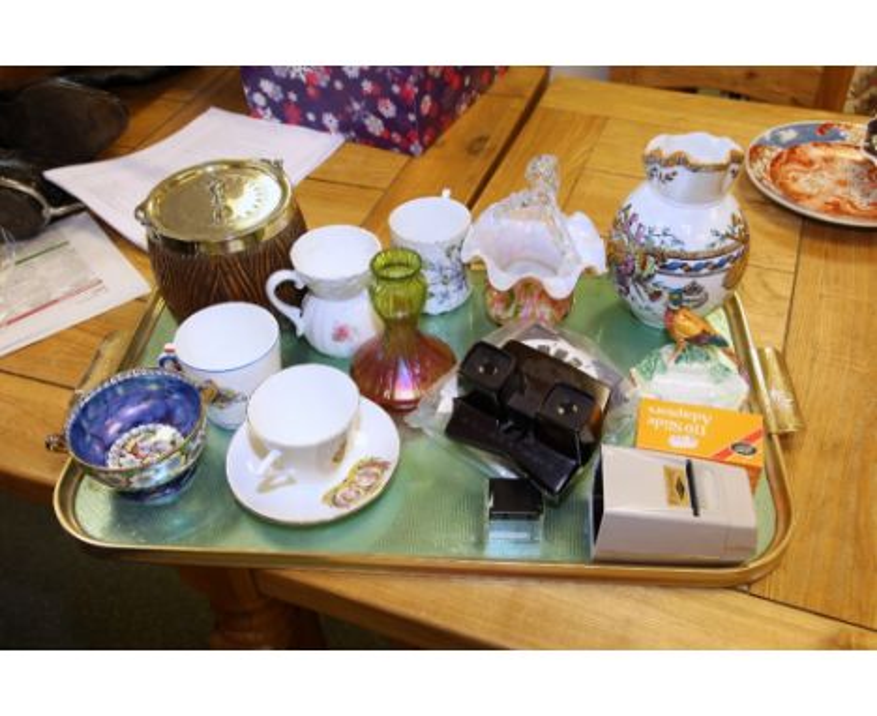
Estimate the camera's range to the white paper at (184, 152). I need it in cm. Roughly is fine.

around 133 centimeters

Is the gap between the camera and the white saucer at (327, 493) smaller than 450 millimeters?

no

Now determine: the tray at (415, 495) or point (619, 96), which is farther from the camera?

point (619, 96)

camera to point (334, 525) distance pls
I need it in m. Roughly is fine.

around 0.88 meters

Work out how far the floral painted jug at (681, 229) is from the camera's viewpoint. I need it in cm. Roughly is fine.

around 95 centimeters

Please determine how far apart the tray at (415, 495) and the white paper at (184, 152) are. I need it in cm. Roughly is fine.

around 60 centimeters

